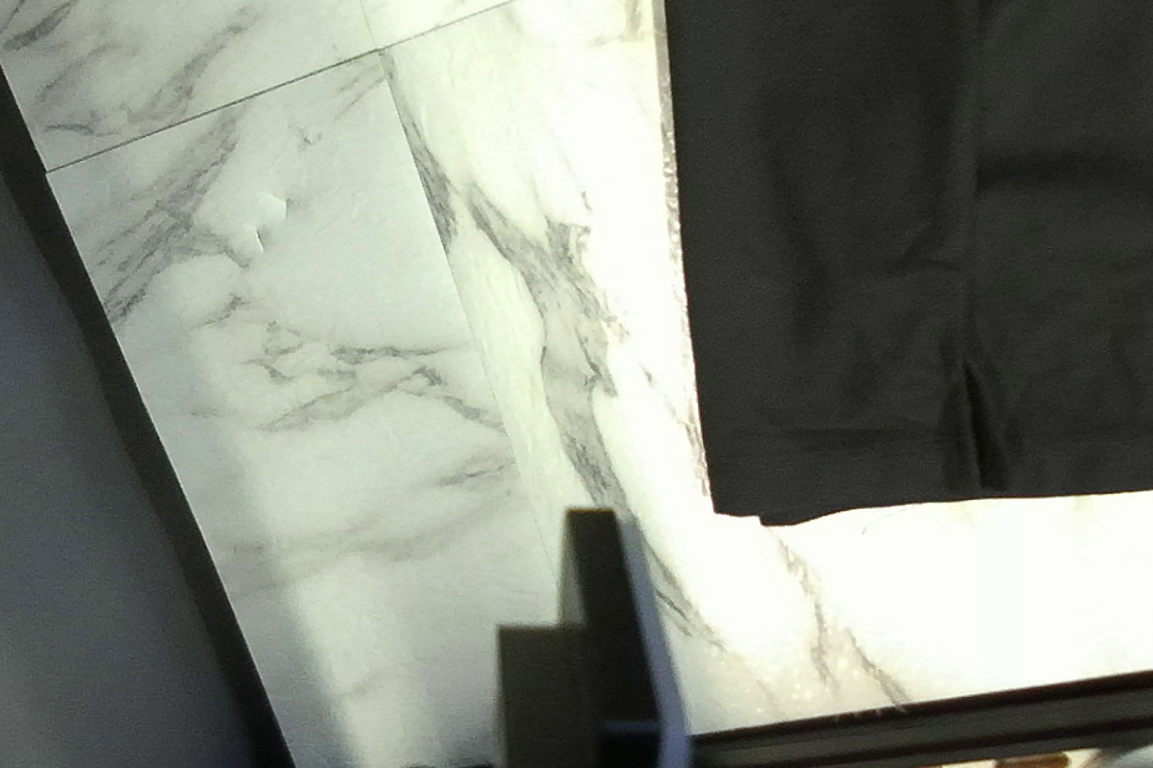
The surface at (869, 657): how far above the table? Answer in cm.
0 cm
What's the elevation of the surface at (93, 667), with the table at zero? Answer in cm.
7 cm
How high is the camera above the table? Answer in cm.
51 cm
